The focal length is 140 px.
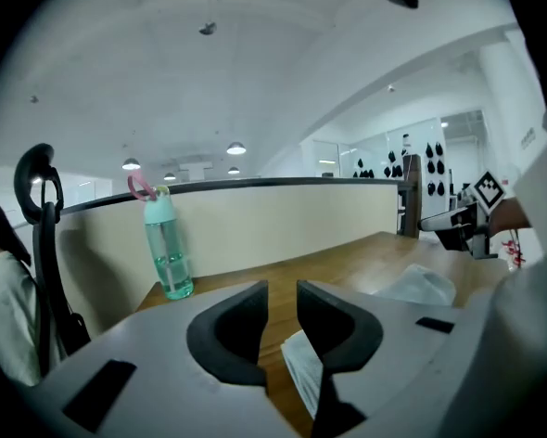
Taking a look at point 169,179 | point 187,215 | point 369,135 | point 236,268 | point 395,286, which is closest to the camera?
point 395,286

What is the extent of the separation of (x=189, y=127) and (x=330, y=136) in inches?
157.29

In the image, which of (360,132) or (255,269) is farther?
(360,132)

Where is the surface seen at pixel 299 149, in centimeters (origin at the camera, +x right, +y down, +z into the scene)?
(66.0, -175.3, 326.5)

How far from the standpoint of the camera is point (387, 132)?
92.63 inches

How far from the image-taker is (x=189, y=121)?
2913 mm

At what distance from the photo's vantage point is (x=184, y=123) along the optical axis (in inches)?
116.60

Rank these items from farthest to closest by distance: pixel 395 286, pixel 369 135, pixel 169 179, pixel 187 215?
pixel 169 179 → pixel 369 135 → pixel 187 215 → pixel 395 286

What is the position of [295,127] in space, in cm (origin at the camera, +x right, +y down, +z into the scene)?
(47.2, -203.8, 274.0)

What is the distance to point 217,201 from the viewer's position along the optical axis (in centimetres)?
38.6

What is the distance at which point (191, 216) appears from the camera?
0.369 m

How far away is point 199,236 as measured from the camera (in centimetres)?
38.3

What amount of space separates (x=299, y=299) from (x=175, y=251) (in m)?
0.328

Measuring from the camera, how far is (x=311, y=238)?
0.496 metres

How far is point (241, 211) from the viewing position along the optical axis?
41.1 cm

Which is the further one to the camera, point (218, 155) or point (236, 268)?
point (218, 155)

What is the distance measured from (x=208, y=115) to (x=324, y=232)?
4.032 metres

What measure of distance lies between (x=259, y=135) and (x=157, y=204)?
4572mm

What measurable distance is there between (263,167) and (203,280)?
514.9 cm

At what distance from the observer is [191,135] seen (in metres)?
3.509

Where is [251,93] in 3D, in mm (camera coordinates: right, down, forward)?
(-501, -2715, 2380)

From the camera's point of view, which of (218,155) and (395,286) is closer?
(395,286)

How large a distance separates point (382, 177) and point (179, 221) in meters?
3.892
